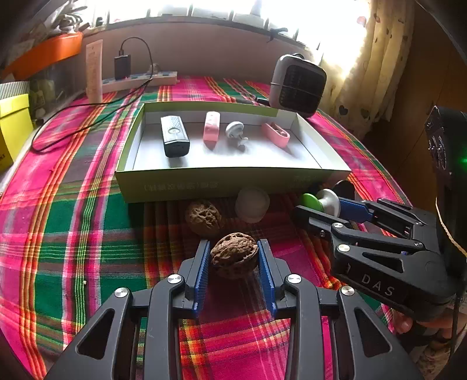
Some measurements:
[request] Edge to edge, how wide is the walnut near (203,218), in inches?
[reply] That'd be about 0.9 in.
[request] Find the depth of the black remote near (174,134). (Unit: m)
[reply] It's about 0.173 m away.
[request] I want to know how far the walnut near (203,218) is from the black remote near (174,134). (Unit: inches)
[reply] 4.2 in or so.
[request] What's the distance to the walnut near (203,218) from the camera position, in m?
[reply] Maybe 0.117 m.
